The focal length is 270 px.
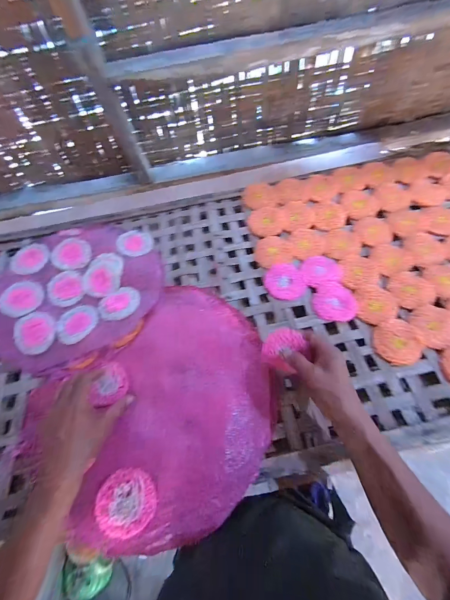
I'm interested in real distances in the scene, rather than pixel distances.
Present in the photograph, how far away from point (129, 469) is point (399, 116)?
1184 mm

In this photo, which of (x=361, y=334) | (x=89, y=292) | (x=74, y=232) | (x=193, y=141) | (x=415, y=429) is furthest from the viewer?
(x=193, y=141)

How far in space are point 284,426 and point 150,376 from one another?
230 millimetres

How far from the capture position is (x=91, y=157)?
0.847 metres

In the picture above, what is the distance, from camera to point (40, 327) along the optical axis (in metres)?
0.522

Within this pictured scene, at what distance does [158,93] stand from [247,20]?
0.912 feet

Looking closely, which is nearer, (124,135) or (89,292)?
(89,292)

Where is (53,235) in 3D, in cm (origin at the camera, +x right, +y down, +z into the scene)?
(-39.0, -14.7, 62.6)

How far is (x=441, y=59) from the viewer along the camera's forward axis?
76.7cm

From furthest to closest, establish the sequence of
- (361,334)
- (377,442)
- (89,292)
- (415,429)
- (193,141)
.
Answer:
(193,141)
(89,292)
(361,334)
(415,429)
(377,442)

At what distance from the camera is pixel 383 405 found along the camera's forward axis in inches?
17.05

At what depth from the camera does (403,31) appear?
69.9cm

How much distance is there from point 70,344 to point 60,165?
64.9cm

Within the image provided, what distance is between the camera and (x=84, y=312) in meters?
0.532

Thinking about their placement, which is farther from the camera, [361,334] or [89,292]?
[89,292]

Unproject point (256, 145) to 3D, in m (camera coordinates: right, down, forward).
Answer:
(0.102, -0.507, 0.904)

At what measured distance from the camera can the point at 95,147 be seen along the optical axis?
2.726 ft

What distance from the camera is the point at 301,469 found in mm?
395

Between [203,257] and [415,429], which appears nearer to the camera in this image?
[415,429]

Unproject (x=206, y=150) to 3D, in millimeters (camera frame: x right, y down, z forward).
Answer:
(-60, -491, 901)

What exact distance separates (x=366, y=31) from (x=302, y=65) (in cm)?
16.6

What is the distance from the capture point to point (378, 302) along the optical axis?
0.512 meters

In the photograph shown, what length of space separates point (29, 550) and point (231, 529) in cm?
25.1
